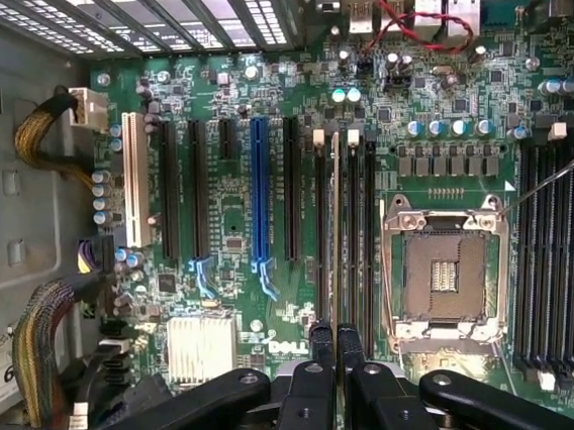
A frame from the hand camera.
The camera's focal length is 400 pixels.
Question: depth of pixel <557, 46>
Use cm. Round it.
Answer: 23

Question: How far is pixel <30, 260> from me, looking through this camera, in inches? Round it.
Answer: 9

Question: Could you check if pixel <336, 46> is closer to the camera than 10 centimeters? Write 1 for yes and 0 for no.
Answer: 0

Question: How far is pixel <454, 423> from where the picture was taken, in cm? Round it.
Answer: 9

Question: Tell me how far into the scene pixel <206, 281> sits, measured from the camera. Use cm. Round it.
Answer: 27

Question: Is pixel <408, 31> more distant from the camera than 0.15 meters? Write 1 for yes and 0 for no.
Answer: 1

